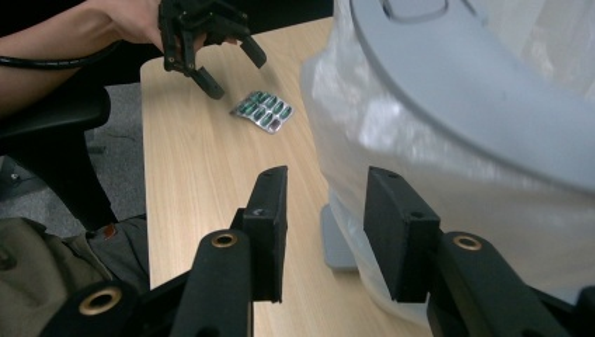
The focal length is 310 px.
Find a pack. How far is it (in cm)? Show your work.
Position in the image: (261, 110)
Edges: (243, 99), (285, 120)
Span in pixels = sqrt((285 - 243)^2 + (120 - 99)^2) = 47 px
Real span ≈ 7.1 cm
Depth = focal length * real span / span in pixels = 310 * 7.1 / 47 = 46.8 cm
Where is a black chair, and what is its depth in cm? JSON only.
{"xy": [55, 111], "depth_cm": 40.6}
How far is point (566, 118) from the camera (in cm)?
7.7
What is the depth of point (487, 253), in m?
0.065
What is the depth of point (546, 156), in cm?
7.6
